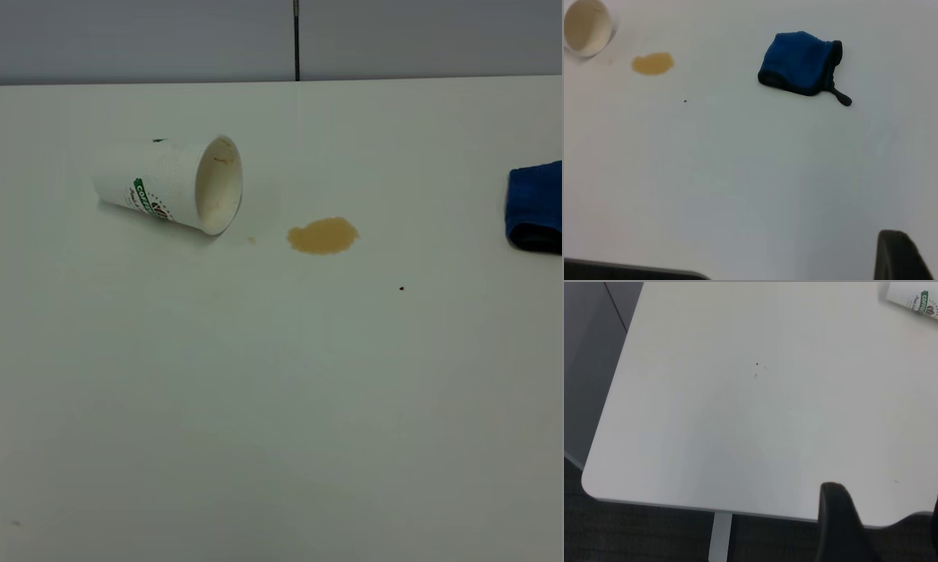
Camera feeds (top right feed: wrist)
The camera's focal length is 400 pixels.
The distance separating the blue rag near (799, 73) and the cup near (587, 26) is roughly 35.2 cm.
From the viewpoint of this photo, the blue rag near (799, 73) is 61.6 cm away.
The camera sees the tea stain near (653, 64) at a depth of 64.0 cm.
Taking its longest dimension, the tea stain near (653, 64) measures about 6.6 cm.
